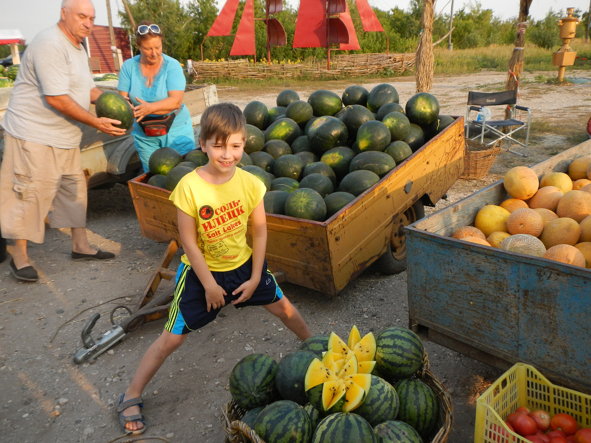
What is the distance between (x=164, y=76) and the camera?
180 inches

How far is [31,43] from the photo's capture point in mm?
3953

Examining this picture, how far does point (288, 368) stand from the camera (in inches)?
84.1

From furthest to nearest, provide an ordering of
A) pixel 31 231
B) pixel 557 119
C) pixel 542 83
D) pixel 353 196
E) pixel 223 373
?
1. pixel 542 83
2. pixel 557 119
3. pixel 31 231
4. pixel 353 196
5. pixel 223 373

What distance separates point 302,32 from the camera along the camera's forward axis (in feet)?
80.0

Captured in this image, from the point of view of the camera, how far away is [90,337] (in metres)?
3.29

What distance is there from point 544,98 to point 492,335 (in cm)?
1541

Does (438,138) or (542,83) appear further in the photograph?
(542,83)

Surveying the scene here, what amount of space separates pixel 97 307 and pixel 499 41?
48.4 m

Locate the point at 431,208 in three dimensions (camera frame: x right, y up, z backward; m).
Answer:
(1.80, 0.17, -5.83)

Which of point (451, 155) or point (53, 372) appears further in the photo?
point (451, 155)

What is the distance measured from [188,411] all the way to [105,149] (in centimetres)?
413

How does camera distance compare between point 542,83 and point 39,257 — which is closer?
point 39,257

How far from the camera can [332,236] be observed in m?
3.30

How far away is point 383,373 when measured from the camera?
7.46ft

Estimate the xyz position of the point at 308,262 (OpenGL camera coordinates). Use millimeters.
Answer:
(100, -328, -3508)

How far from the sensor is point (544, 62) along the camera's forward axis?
1018 inches

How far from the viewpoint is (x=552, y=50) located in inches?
1274

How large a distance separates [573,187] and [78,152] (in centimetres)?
472

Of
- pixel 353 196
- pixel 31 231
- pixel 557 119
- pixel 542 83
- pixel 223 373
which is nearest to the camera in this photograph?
pixel 223 373

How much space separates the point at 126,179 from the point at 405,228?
4.49m

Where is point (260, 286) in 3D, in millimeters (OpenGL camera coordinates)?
(-209, -387, -2648)

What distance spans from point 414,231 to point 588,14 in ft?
149
